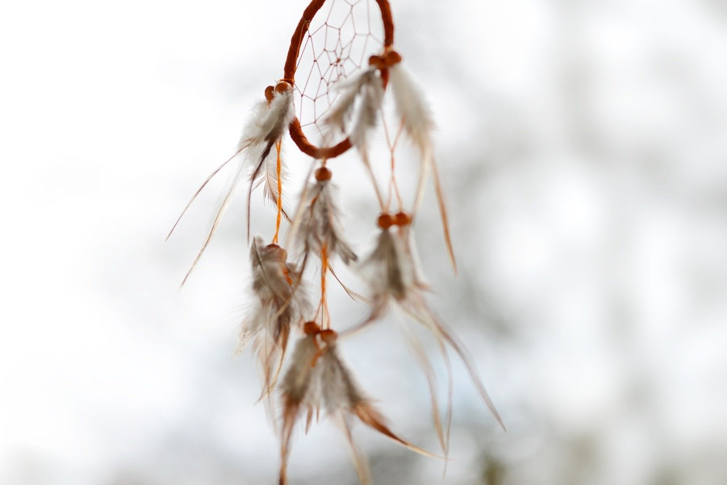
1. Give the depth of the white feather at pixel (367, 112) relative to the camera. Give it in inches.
18.5
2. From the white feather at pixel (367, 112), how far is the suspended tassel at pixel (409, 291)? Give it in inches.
3.3
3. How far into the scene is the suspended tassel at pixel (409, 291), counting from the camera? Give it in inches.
18.0
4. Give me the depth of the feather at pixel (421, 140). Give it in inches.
18.4
